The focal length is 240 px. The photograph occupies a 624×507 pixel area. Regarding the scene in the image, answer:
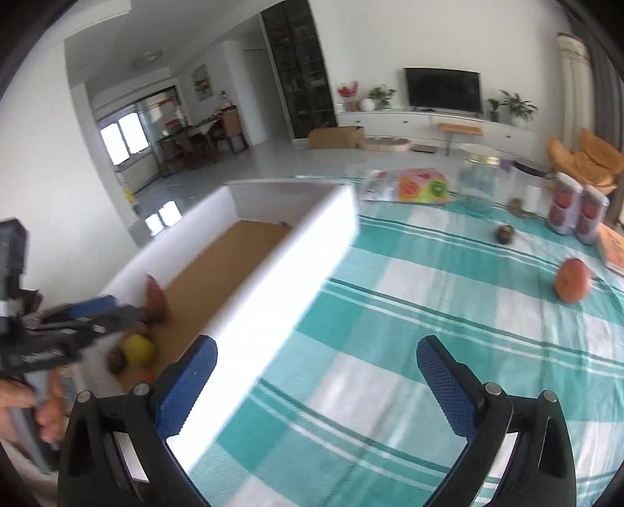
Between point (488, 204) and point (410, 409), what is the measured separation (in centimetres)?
43.5

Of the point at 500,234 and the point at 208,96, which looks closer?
the point at 500,234

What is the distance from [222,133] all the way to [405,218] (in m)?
4.21

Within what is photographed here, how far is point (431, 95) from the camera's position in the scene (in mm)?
1921

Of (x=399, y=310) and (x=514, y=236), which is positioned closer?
(x=399, y=310)

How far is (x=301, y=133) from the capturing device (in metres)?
3.07

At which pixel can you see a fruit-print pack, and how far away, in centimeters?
(421, 187), 44.3 centimeters

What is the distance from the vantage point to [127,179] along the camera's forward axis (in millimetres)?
3625

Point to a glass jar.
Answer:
(479, 178)

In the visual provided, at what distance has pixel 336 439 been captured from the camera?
7.37 inches

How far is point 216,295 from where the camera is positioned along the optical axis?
36.5cm

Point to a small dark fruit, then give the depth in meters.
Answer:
(505, 234), 0.315 meters

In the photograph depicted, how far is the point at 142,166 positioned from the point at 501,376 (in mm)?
5832

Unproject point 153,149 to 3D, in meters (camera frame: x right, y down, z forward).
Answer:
(-3.523, -2.578, 3.862)

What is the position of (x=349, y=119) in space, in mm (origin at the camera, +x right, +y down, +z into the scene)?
(415, -1848, 2548)

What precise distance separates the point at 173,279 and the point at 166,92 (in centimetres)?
578.6

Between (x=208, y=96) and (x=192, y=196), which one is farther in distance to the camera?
(x=208, y=96)

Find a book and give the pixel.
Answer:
(614, 248)

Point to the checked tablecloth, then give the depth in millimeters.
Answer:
[429,312], 271 millimeters

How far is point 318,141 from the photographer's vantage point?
266.1 cm

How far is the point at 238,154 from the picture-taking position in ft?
12.11

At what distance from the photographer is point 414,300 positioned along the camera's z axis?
0.29 meters

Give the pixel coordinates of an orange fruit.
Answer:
(572,280)
